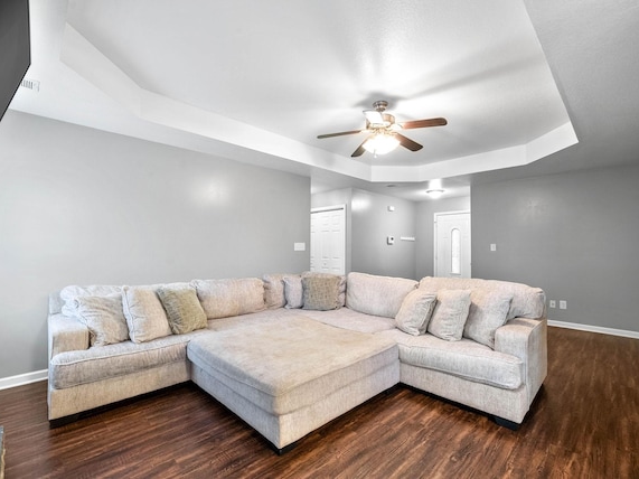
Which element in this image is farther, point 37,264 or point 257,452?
point 37,264

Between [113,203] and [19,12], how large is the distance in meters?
2.61

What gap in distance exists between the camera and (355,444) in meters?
1.95

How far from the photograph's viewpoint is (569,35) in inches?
66.7

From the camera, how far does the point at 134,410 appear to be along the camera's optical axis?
2.42 m

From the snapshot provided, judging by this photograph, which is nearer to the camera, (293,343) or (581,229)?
(293,343)

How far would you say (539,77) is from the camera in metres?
2.61

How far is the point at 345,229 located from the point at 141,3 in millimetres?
4840

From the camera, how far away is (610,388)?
2.69 metres

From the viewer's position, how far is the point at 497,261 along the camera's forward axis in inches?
219

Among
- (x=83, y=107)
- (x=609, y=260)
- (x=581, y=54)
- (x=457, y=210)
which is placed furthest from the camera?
(x=457, y=210)

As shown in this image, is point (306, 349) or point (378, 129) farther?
point (378, 129)

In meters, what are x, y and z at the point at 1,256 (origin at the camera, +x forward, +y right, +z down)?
(2.83, -2.71, 0.15)

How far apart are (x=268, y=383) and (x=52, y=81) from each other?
2.62 m

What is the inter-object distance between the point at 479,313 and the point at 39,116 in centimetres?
423

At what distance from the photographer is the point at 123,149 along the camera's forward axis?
347 cm

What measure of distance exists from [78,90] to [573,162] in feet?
17.9

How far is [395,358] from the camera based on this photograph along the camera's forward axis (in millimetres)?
2609

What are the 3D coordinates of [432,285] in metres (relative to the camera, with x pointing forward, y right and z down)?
(3.11, 1.10, 0.45)

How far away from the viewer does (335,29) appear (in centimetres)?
209

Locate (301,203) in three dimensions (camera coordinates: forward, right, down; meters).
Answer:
(5.18, -0.28, -0.58)

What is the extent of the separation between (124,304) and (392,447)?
2319 millimetres

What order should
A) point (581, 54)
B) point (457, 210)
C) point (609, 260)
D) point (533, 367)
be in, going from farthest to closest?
point (457, 210) → point (609, 260) → point (533, 367) → point (581, 54)
